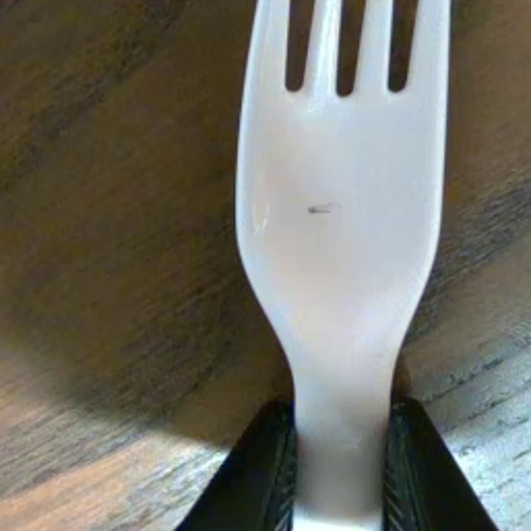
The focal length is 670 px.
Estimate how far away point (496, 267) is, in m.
0.090
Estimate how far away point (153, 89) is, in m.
0.084
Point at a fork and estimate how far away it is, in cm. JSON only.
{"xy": [337, 168], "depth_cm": 8.2}
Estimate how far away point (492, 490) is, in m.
0.099
